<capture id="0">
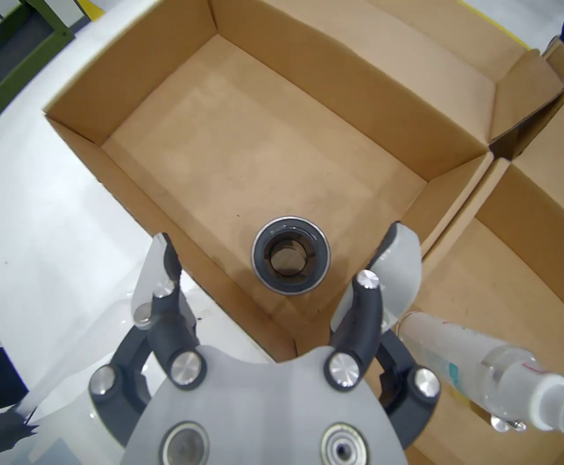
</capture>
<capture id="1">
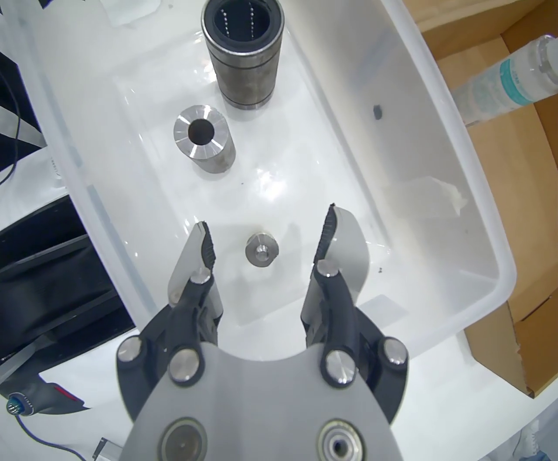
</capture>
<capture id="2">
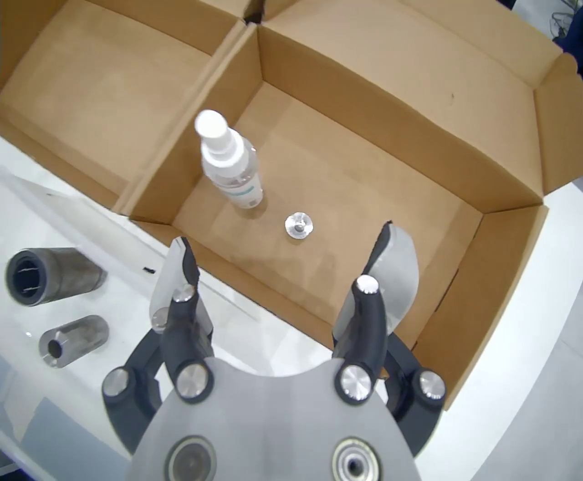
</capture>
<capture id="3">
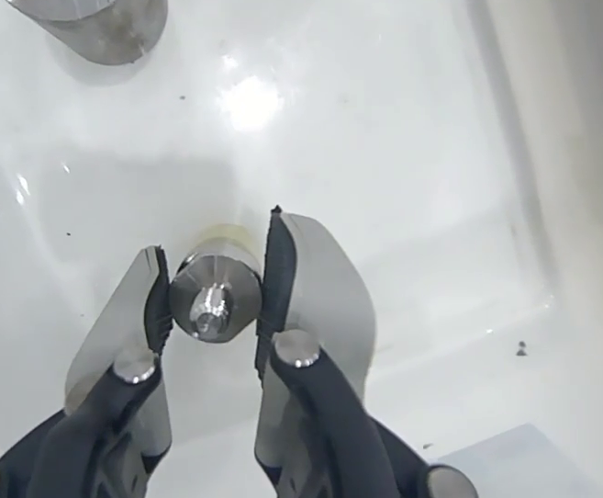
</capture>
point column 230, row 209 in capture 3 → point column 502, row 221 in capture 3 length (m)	0.103
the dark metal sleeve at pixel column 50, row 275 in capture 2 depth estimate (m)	0.174
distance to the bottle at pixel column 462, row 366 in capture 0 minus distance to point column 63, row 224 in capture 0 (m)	-0.121
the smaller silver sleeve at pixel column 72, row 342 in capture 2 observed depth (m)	0.193
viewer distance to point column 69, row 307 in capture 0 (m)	0.213
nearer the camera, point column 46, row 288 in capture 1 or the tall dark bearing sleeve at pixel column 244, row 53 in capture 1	tall dark bearing sleeve at pixel column 244, row 53 in capture 1
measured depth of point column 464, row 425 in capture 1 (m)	0.220
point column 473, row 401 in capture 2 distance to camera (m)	0.232
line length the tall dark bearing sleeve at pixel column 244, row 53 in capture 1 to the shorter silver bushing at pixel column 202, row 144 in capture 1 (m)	0.062
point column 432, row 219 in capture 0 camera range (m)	0.145
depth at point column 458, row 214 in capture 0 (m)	0.135
